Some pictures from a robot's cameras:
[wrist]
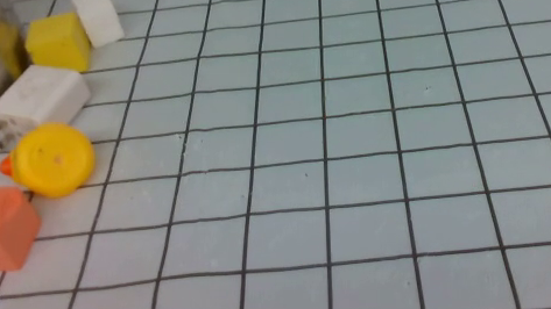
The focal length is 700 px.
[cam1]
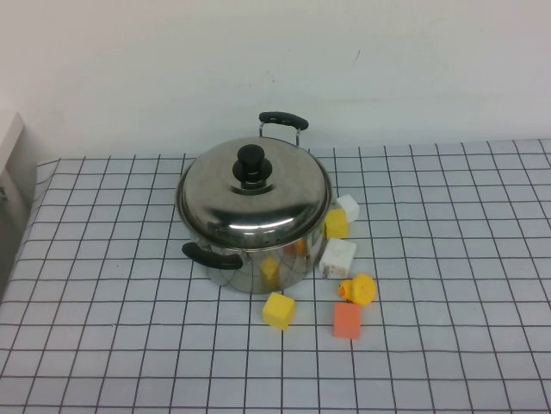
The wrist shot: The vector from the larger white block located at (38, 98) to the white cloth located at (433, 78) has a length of 28.0 centimeters.
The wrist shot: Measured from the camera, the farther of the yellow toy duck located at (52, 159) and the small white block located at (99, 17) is the small white block.
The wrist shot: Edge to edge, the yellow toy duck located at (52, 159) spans 4.7 centimeters.
